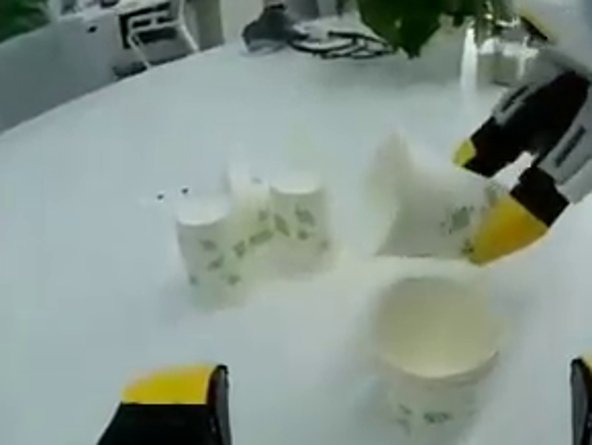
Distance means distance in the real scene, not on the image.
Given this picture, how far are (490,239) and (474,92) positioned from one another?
0.588m

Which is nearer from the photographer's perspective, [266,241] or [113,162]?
[266,241]

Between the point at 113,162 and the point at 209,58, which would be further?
the point at 209,58

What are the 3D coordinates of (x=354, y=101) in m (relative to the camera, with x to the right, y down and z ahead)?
(0.098, -0.210, 0.728)

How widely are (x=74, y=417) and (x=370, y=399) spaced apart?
0.235 m

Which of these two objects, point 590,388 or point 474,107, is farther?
point 474,107

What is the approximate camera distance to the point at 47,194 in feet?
1.873

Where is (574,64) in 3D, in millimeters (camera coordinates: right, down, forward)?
(150, -85, 189)

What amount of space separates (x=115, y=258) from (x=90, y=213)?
0.112 metres

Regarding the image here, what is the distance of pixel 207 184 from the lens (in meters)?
0.548

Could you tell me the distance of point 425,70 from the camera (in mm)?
820

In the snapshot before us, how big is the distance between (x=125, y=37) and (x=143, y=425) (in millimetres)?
2875

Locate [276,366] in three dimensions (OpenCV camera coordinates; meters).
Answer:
(-0.018, 0.110, 0.322)

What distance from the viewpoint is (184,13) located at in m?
2.846

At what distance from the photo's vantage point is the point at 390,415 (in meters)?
0.275

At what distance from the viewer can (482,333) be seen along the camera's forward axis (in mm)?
222

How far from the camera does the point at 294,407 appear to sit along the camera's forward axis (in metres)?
0.292

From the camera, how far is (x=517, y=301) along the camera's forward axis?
33.5cm

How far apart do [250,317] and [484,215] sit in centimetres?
21.5

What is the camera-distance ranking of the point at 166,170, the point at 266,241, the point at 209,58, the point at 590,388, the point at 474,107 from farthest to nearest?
the point at 209,58, the point at 474,107, the point at 166,170, the point at 266,241, the point at 590,388

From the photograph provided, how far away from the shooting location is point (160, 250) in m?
0.451

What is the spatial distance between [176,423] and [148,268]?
0.366 m

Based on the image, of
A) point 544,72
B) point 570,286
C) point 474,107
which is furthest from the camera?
point 474,107
